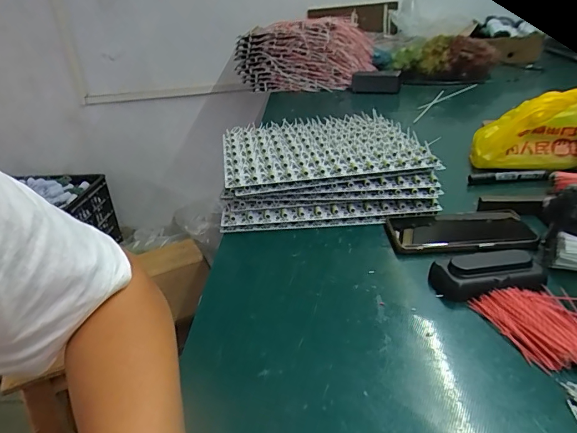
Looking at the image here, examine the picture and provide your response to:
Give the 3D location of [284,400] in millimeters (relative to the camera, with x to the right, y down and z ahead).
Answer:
(-3, 142, 321)

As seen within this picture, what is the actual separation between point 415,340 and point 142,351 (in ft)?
0.75

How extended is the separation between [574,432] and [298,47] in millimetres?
1131

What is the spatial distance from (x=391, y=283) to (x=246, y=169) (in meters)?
0.26

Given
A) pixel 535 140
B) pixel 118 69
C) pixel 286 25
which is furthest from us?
pixel 118 69

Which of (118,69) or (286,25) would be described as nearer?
(286,25)

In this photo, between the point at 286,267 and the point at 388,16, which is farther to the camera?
the point at 388,16

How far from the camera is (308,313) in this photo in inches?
15.91

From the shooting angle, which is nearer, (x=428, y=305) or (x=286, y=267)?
(x=428, y=305)

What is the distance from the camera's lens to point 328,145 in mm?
652

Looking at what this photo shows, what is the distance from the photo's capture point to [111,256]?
305 millimetres

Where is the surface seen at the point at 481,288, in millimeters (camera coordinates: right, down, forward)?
(189, 71, 406)

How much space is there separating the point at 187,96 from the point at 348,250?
46.43 inches

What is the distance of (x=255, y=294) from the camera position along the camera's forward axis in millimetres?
437

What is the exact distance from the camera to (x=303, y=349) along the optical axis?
36.6 centimetres

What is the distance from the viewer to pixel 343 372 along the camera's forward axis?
344 mm

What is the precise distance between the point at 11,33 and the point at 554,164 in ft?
5.54

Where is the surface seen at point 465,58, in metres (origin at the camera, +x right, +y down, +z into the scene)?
(0.463, -0.414, 1.091)

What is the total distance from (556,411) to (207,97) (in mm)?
1381

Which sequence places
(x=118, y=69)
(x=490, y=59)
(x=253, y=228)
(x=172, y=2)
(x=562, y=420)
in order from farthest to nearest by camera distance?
(x=118, y=69) → (x=172, y=2) → (x=490, y=59) → (x=253, y=228) → (x=562, y=420)

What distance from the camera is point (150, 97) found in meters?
1.56

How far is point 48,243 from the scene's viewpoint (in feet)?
0.84

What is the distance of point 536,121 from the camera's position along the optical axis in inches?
23.82
